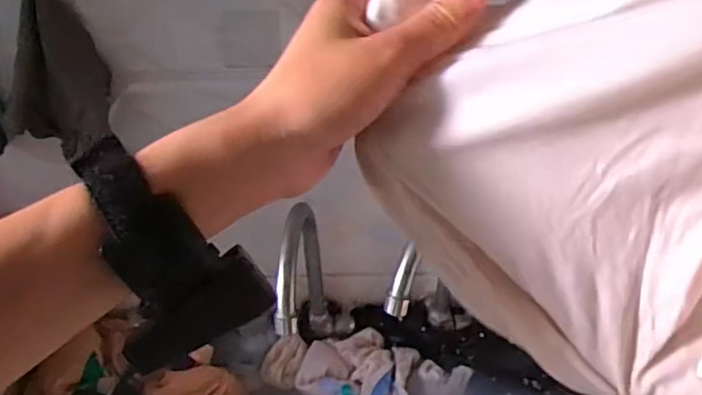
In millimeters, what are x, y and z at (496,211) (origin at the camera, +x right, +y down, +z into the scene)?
(62, 6, 280)

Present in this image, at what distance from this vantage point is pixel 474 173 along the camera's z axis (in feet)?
0.889

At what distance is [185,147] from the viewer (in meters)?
0.230

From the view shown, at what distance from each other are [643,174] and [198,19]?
0.438 meters

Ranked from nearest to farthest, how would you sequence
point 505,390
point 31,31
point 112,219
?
point 112,219 < point 31,31 < point 505,390

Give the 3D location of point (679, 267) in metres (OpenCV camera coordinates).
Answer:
(0.130, 0.028, 0.271)

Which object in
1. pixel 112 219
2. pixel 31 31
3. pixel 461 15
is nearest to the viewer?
pixel 112 219

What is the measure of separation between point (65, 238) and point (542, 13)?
0.661 ft

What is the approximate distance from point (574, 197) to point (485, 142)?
0.141 feet

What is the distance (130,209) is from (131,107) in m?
0.412

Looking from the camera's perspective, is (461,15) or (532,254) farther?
(532,254)

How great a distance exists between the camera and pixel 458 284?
1.018 ft

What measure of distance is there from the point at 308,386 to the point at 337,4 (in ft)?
1.878

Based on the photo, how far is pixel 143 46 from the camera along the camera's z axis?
1.893 feet

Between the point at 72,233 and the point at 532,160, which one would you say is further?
the point at 532,160

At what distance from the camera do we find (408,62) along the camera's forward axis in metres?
0.250

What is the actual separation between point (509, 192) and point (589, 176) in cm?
3.1

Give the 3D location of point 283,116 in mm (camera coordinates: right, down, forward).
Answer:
(-27, -32, 237)

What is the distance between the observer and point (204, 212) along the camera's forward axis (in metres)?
0.242

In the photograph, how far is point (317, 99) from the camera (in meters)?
0.237

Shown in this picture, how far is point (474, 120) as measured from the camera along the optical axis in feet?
0.834

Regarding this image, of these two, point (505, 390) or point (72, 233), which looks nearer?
point (72, 233)

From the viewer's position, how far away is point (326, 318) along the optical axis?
80.4 centimetres
